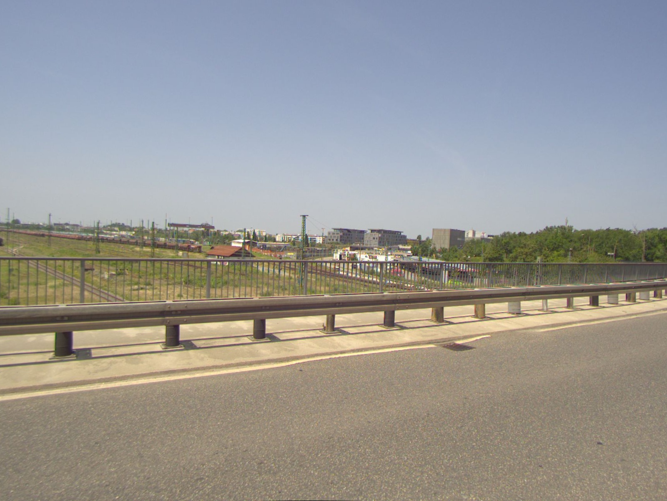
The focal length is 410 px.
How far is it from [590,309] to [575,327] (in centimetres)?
276

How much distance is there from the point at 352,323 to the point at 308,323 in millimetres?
858

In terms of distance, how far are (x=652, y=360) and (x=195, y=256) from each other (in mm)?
8047

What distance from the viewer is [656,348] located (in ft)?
23.3

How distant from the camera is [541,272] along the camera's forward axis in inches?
631

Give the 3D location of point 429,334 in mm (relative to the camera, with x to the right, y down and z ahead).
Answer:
(1702, 1431, 7415)

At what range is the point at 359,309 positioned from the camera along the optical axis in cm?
711

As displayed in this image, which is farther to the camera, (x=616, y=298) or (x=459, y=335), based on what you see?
(x=616, y=298)

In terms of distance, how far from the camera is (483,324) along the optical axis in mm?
8467

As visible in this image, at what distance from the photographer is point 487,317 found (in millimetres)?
9174

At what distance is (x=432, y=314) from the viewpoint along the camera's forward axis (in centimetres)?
850

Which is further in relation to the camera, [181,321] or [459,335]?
[459,335]

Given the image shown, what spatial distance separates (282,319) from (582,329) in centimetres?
626

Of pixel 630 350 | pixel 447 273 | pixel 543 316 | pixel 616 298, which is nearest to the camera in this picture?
pixel 630 350

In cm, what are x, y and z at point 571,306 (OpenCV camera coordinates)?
(638, 145, 1137)

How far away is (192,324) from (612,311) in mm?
10777

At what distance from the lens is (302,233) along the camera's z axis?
254 ft

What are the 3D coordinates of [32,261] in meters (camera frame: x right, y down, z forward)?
(-5.29, 0.18, 6.95)

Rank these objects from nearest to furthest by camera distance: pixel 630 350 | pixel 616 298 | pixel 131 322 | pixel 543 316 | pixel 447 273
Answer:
1. pixel 131 322
2. pixel 630 350
3. pixel 543 316
4. pixel 447 273
5. pixel 616 298

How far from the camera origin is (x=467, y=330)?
314 inches

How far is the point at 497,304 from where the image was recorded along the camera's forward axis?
10.9 metres

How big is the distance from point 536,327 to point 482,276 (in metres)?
5.28

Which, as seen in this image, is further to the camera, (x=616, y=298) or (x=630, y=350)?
(x=616, y=298)
